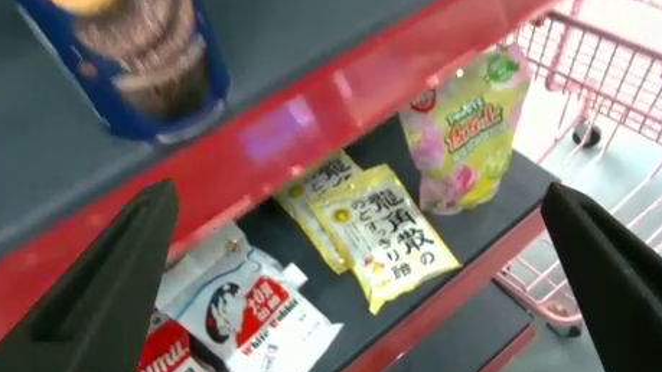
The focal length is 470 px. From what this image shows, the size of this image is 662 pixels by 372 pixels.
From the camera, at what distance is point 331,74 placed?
236 millimetres

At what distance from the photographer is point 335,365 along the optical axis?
54.7cm

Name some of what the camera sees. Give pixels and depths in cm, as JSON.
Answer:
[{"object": "blue can", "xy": [114, 23], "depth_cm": 16.9}]

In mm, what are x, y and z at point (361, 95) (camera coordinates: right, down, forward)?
(16, -46, 249)

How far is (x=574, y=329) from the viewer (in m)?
1.002

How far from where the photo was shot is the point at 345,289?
0.605 meters

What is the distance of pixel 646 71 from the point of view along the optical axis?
541 mm

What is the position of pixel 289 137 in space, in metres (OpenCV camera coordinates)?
(-0.020, -0.023, 0.233)

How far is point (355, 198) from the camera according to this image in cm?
66.6

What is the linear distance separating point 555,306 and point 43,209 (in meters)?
0.993

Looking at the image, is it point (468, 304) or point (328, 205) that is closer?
point (328, 205)

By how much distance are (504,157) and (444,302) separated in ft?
0.694

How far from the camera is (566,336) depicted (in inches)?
40.15

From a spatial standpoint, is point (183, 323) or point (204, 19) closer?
point (204, 19)

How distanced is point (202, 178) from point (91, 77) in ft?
0.198

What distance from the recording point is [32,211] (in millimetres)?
199

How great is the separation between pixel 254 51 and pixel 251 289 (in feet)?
1.276

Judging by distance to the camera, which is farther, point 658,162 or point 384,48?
point 658,162
